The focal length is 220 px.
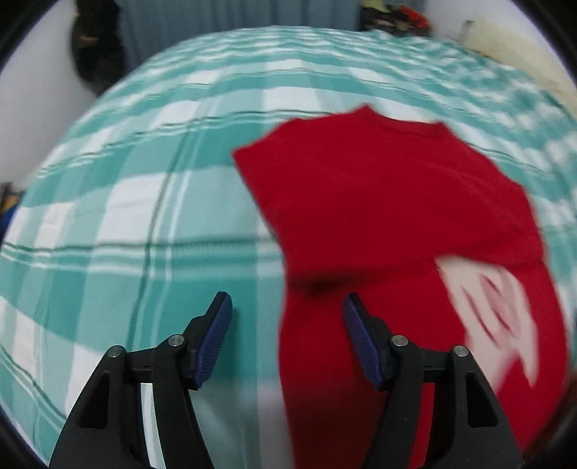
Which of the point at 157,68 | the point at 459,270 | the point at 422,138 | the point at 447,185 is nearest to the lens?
the point at 459,270

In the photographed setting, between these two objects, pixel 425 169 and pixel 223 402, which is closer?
pixel 223 402

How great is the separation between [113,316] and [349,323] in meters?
0.154

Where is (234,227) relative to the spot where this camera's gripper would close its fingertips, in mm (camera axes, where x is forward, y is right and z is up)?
(21, -36, 43)

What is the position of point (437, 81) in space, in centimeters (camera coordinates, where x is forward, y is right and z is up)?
(41.6, 44.6, 46.6)

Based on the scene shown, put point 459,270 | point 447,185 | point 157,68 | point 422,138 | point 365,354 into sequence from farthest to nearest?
point 157,68 → point 422,138 → point 447,185 → point 459,270 → point 365,354

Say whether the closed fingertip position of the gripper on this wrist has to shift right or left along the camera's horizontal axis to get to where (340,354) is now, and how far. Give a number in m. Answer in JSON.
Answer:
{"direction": "right", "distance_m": 0.028}

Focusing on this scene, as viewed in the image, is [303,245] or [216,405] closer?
[216,405]

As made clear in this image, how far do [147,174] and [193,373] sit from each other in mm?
198

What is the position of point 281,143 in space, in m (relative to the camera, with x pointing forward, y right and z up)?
(0.180, -0.004, 0.083)

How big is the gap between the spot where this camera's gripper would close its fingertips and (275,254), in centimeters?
2.8

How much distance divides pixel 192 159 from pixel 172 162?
0.073 ft

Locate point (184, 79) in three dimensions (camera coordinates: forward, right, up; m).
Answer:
(0.327, -0.205, 0.319)

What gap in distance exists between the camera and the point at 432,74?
0.450 metres

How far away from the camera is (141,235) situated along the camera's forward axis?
15.1cm

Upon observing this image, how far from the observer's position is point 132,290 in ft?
0.417

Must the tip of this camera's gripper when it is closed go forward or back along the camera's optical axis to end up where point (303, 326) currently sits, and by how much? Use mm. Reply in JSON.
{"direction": "back", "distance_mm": 19}

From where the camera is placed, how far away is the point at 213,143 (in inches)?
7.94

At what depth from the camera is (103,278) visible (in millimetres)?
132

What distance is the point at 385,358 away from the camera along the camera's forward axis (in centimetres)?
6.5

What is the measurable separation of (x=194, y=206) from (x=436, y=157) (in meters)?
0.255

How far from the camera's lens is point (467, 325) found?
101 mm

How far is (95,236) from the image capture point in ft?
0.503

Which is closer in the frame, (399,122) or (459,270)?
(459,270)

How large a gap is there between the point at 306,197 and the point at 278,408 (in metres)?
0.131

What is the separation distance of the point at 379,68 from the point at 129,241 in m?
0.600

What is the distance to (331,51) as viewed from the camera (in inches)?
17.41
